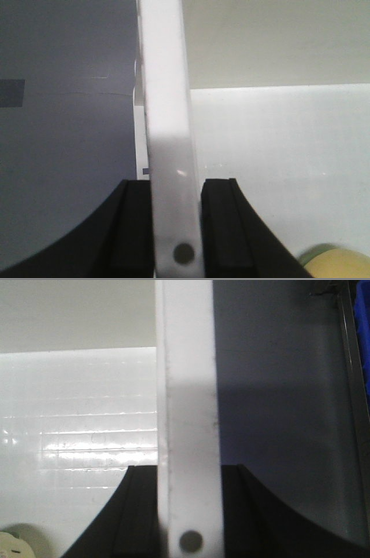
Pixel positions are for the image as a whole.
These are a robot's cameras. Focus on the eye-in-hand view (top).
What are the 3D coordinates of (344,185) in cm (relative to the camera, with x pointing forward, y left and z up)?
(34.3, -19.9, -7.1)

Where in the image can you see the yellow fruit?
(338, 264)

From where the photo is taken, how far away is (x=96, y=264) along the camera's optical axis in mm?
66

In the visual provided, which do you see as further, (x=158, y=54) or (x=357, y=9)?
(x=357, y=9)

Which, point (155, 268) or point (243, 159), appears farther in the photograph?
point (243, 159)

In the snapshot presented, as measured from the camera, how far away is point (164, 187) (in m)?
0.086

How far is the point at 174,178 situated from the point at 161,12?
5.8cm

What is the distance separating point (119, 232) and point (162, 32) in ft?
0.220

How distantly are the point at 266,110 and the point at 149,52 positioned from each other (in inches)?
10.90

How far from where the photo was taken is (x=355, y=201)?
343 mm

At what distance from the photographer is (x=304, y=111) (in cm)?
35.5

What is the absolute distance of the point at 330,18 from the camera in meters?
0.235

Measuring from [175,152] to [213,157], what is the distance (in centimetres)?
25.1

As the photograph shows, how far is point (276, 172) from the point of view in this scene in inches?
13.09

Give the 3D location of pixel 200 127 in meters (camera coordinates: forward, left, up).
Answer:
(0.352, -0.028, -0.002)

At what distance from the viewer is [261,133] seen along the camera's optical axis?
341mm

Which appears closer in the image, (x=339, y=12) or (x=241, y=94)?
(x=339, y=12)

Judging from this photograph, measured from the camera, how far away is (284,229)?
31.9 cm
